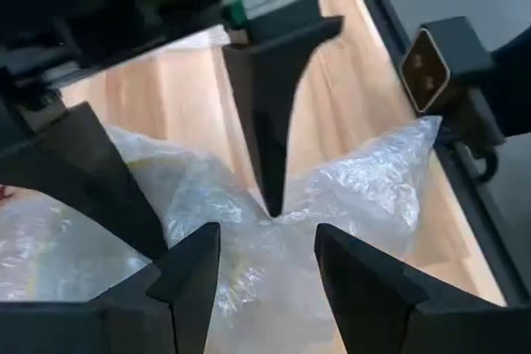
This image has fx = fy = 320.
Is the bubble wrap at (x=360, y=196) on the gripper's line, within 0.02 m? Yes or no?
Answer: no
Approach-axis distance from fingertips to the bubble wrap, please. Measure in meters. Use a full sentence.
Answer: The bubble wrap lies ahead of the gripper tips, along the gripper axis, by 0.033 m.
